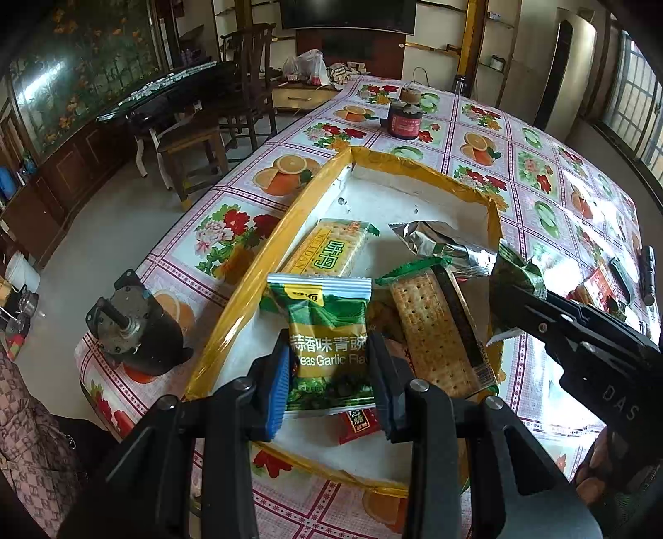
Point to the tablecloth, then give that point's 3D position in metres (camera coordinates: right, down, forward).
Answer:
(232, 232), at (-0.098, -0.041, 0.244)

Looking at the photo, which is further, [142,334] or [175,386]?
[175,386]

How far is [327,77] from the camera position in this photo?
169.4 centimetres

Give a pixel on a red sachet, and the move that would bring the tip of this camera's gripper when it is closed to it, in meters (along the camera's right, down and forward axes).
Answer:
(361, 421), offset (0.020, 0.056, 0.006)

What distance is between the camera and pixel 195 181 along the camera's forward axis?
1400 mm

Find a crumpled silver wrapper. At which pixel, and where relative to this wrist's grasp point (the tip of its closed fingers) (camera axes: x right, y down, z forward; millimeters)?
(444, 245), offset (90, -57, 54)

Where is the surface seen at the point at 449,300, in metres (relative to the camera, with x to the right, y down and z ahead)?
(0.078, 0.018, 0.153)

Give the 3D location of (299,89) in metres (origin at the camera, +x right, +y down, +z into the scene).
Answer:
(-0.250, -1.566, 1.748)

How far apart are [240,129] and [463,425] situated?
2.215 metres

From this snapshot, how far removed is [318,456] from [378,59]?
258.8cm

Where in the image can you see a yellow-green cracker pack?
(332, 249)

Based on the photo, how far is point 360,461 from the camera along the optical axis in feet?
0.446

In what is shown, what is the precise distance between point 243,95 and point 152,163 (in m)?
1.263

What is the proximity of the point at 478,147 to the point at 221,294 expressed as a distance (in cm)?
46.2

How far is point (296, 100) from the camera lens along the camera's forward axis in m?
1.844

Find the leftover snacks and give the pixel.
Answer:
[597,290]

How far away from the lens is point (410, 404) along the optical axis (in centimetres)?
7.1

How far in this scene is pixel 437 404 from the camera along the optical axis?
0.214ft

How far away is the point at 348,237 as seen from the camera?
0.685 ft

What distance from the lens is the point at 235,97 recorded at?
1.227 m

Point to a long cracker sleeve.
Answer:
(435, 332)

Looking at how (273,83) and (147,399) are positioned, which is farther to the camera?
(273,83)

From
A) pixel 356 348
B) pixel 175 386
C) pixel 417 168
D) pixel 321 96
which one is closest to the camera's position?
pixel 356 348
